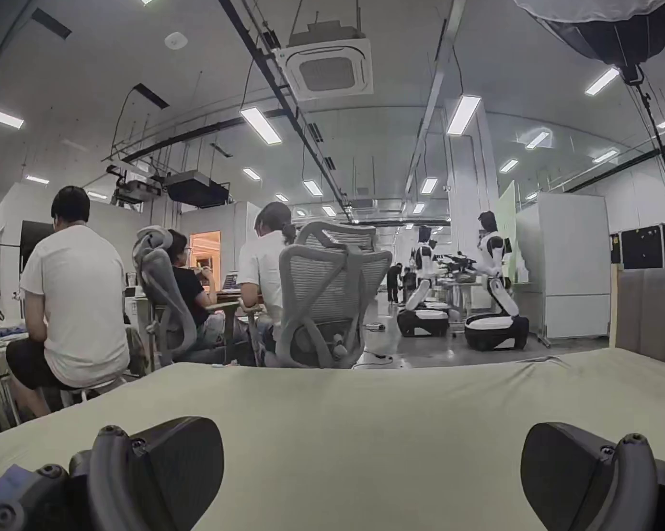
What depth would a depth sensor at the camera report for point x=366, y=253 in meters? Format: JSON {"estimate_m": 1.02}
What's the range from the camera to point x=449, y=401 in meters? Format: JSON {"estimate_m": 0.60}
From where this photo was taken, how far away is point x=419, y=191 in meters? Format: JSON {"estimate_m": 7.53}
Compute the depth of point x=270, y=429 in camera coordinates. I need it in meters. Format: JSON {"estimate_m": 0.53}
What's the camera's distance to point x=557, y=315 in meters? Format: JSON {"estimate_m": 2.27}
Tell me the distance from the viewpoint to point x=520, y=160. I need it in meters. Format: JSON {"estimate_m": 5.70}
